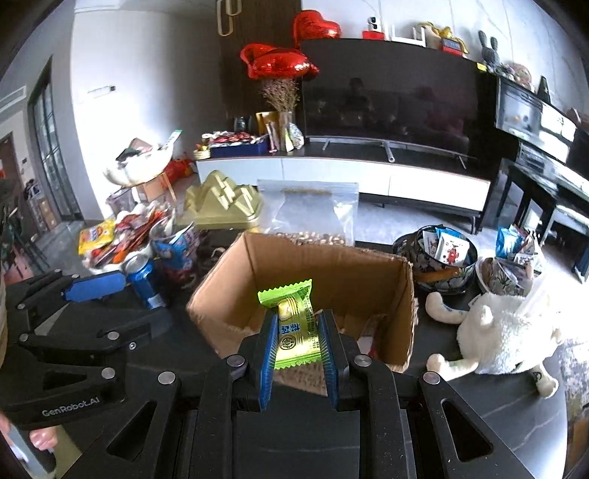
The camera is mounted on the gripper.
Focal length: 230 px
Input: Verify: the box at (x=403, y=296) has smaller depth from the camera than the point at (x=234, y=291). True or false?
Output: True
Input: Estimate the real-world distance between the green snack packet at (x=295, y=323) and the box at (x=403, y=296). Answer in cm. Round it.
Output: I'd say 18 centimetres.
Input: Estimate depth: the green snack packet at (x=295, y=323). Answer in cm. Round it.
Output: It's roughly 11 centimetres from the lens.
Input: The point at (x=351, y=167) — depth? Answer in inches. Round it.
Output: Roughly 49 inches.
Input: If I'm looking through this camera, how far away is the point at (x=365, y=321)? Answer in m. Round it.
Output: The camera is 0.34 metres from the point at (x=365, y=321).
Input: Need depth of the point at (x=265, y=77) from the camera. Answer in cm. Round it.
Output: Depth: 116 centimetres.
